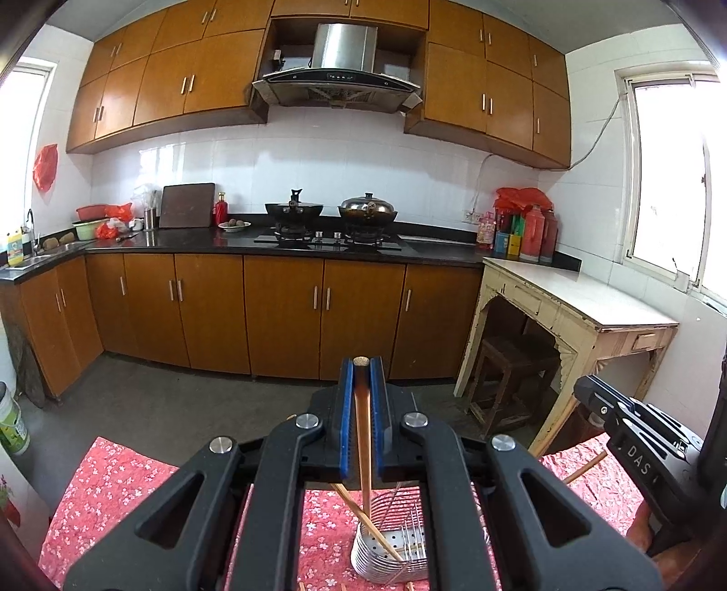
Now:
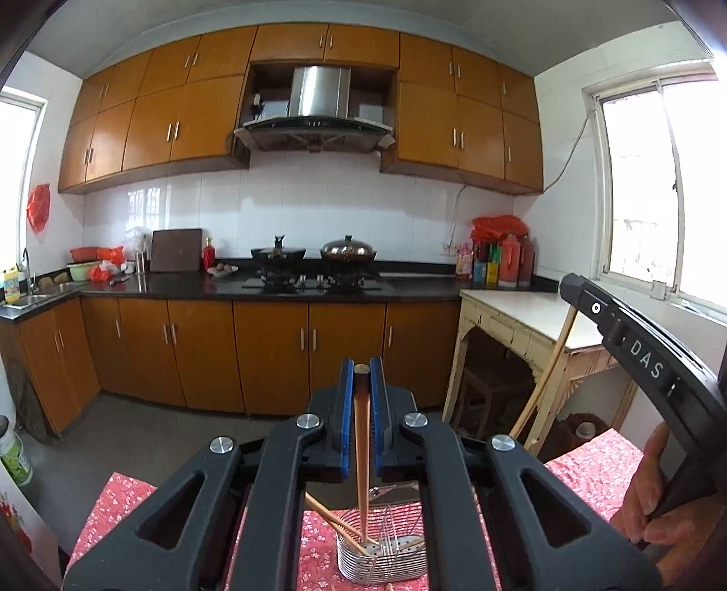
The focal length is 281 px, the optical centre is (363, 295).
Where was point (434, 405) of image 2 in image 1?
[446, 377]
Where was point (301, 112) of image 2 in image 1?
[324, 66]
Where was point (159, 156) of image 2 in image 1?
[172, 110]
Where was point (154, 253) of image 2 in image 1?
[164, 209]
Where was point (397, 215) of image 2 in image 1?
[420, 178]
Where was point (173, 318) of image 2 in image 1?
[180, 273]
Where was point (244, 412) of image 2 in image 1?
[250, 373]
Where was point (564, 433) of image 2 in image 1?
[577, 420]
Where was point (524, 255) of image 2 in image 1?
[547, 230]
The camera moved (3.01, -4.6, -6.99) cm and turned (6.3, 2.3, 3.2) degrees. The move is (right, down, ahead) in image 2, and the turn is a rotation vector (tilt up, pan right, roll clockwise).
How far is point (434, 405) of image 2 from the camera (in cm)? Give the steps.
In image 1: (446, 377)
Lens distortion: too large to triangulate
Depth by eye ~ 158.0 cm
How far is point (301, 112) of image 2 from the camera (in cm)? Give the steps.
In image 1: (324, 66)
Lens distortion: too large to triangulate
Depth by eye ~ 129.0 cm
